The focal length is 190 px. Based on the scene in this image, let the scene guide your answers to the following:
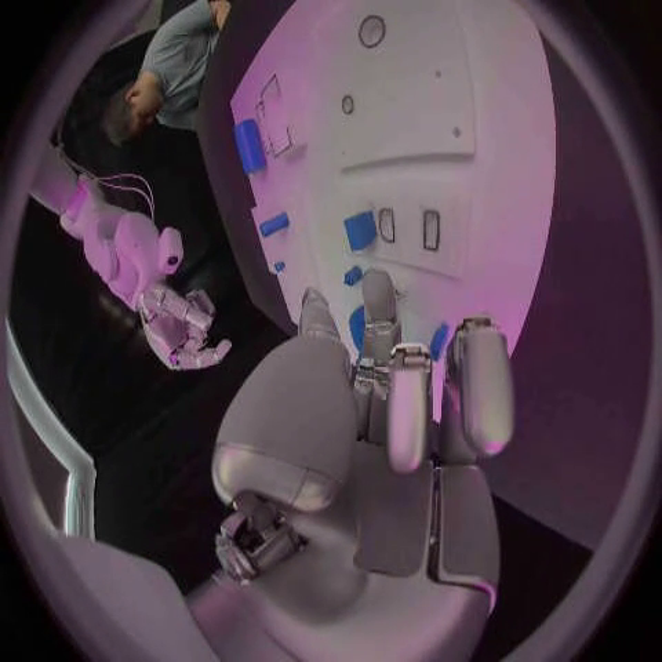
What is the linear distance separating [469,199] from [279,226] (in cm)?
19.0

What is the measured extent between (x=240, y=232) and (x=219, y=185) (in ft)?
0.32

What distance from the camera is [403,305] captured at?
0.532 ft

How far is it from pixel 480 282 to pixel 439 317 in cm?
4.4

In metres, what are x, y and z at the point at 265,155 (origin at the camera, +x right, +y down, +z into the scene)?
(-0.081, -0.169, 0.178)

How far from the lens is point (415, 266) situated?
135 millimetres

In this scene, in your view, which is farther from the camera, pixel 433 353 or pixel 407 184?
pixel 433 353

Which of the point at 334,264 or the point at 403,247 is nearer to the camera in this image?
the point at 403,247

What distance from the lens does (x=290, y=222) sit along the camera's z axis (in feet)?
0.68

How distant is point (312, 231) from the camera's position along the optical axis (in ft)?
0.62

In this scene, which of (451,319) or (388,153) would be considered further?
(451,319)

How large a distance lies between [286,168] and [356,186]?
9.3 centimetres

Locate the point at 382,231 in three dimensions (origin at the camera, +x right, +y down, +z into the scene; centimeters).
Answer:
(3.9, -6.4, 13.8)

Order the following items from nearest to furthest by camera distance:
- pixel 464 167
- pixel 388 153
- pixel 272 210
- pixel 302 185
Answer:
pixel 464 167, pixel 388 153, pixel 302 185, pixel 272 210

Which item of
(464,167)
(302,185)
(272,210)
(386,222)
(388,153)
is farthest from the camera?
(272,210)

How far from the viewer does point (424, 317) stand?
15.3 centimetres

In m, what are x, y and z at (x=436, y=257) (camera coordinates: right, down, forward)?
(0.073, -0.043, 0.118)

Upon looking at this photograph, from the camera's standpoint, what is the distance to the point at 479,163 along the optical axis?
2.83 inches

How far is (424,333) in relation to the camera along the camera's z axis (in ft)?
0.53

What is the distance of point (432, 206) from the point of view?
104mm

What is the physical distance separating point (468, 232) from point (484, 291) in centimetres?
3.6

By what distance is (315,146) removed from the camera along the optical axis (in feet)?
0.45

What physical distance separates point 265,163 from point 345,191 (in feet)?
0.40
